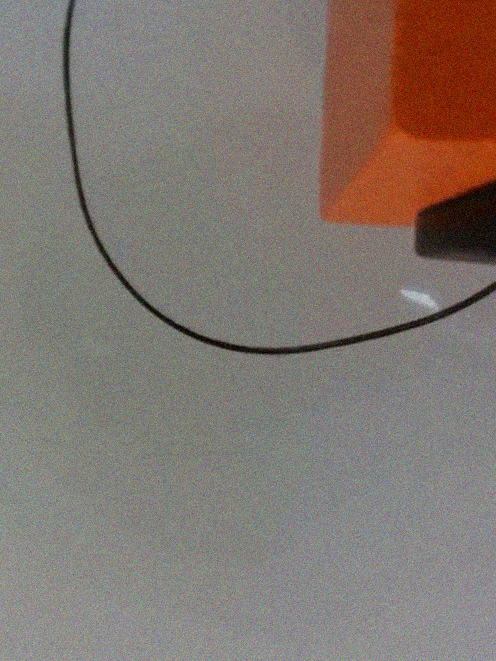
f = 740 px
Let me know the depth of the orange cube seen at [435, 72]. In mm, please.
About 77 mm

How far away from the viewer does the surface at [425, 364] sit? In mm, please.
About 162 mm

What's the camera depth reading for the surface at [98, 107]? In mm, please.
About 150 mm

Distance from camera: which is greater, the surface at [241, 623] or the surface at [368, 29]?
The surface at [241, 623]

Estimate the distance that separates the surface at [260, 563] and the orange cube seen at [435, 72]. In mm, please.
About 112 mm

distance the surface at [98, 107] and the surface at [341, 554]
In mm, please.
About 106 mm

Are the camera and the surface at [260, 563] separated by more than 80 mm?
Yes

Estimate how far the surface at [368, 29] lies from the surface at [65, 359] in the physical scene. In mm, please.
About 89 mm

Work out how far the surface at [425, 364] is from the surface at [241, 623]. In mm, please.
About 68 mm

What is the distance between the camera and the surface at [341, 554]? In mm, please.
About 160 mm

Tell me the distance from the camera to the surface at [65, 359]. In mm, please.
About 150 mm

